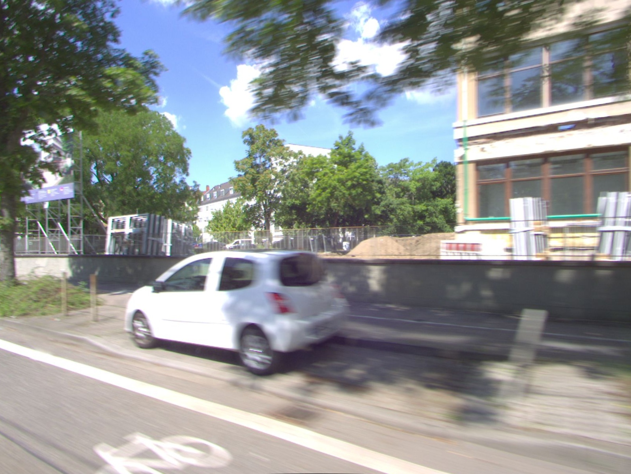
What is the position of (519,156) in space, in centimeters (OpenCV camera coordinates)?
(818, -308, 1556)

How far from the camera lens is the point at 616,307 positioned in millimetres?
6515

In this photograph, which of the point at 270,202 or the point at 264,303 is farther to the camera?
the point at 270,202

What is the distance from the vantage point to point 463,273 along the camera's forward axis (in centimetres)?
785

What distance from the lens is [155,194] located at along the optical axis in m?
39.3

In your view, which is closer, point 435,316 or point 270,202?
point 435,316

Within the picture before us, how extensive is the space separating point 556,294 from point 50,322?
953 centimetres

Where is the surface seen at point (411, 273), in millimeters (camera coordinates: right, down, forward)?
(2088, 759, 8416)

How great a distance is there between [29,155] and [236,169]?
3404cm

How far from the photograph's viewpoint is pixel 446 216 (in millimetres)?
66936

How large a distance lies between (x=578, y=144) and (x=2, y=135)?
18.3 meters

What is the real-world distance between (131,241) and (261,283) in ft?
43.4

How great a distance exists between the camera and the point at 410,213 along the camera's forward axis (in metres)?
62.0

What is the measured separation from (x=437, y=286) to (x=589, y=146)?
10480mm

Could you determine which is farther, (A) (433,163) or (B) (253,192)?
(A) (433,163)

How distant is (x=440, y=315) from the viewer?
740 cm

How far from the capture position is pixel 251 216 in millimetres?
46764

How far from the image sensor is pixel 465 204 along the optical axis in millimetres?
16372

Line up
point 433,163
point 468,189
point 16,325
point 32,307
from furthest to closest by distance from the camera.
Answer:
point 433,163, point 468,189, point 32,307, point 16,325

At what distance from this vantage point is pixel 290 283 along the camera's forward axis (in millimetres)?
4866

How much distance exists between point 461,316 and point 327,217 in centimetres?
4732

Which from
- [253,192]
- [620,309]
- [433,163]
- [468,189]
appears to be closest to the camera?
[620,309]

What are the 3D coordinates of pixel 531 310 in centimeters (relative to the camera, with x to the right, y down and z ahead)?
(403, 131, 723)
